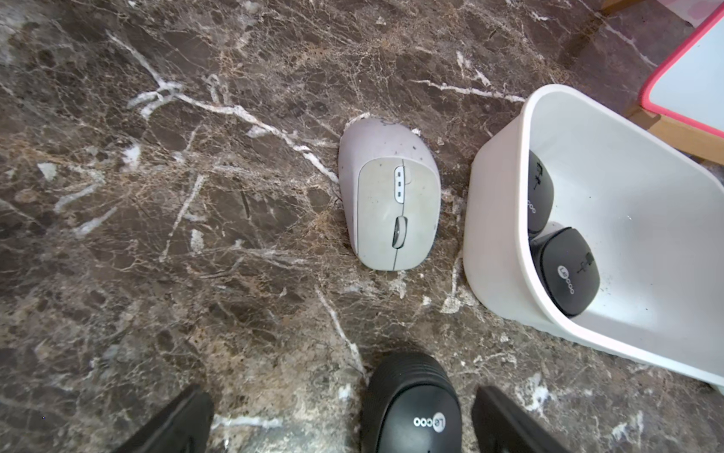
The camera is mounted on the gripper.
Question: How far is the marble bench at (118, 203) located from the black mouse at (411, 430)?
Answer: approximately 200 mm

Question: Please tell me the depth of the marble bench at (118, 203) as seen from the camera.
Answer: approximately 153 mm

Question: How long would a straight line from the spot at pixel (368, 142) to the spot at pixel (507, 64) be?
Answer: approximately 215 mm

Question: How far is it from the spot at pixel (93, 19) over to the spot at pixel (256, 8)?
Answer: approximately 104 mm

Question: When you look at this photo, can you tell me which of the two, the spot at pixel (507, 64) or the spot at pixel (368, 142), is positioned farther away from the camera that took it?
Answer: the spot at pixel (507, 64)

Question: The spot at pixel (256, 8) or the black mouse at (411, 430), which one's closer?
Answer: the black mouse at (411, 430)

